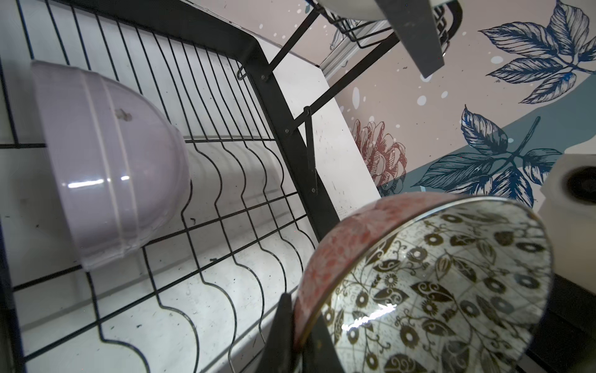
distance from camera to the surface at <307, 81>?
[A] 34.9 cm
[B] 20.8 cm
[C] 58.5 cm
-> C
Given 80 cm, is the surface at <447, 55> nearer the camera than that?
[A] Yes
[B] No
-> A
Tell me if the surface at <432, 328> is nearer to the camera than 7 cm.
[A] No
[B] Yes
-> A
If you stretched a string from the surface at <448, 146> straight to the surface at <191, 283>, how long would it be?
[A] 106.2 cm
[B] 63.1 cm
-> B
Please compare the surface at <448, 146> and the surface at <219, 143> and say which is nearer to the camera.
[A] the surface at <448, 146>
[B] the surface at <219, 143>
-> B
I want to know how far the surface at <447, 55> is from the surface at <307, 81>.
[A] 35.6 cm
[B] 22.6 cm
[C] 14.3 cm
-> A
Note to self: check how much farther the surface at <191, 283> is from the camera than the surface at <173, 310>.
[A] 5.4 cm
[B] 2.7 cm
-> B
